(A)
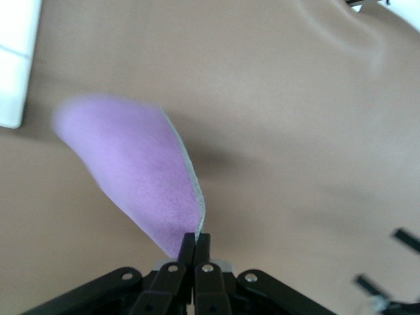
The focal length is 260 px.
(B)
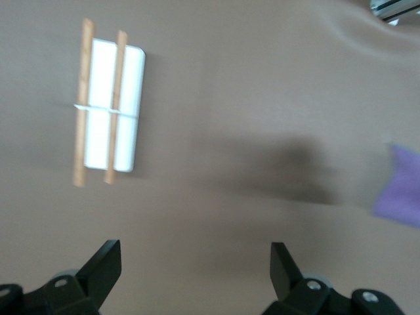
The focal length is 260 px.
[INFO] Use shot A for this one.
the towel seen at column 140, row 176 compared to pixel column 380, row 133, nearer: towel seen at column 140, row 176
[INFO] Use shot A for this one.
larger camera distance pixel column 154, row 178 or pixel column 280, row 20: pixel column 280, row 20
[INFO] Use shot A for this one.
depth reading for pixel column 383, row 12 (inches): 21.9
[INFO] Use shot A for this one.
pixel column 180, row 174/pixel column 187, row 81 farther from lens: pixel column 187, row 81
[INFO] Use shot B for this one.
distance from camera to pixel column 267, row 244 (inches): 24.4
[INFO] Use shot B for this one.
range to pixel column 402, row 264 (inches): 28.0
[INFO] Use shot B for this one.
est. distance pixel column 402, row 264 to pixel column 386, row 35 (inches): 24.1
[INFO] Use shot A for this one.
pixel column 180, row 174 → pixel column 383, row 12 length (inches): 24.8
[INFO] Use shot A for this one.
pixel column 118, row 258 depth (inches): 21.5
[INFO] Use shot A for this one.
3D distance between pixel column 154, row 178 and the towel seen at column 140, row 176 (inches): 0.4
